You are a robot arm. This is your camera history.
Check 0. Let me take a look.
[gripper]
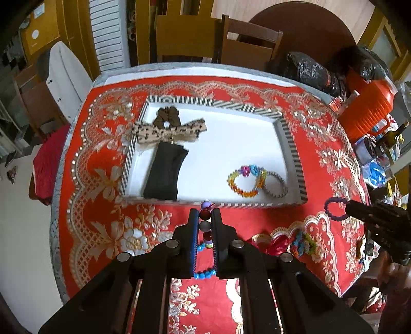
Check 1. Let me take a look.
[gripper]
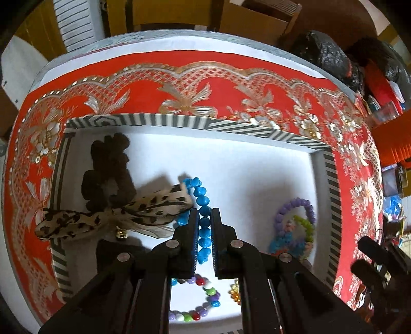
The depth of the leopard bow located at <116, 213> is 11.5 cm.
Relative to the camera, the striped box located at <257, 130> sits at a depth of 15.3 cm.
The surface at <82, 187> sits 11.3 cm from the camera.
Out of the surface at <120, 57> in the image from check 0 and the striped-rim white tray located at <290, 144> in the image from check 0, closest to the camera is the striped-rim white tray located at <290, 144> in the image from check 0.
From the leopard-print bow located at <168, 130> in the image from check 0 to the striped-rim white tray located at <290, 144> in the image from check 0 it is 26.7 cm.
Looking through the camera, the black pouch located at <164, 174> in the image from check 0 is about 23.8 cm away.
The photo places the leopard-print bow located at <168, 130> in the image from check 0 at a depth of 28.8 cm.
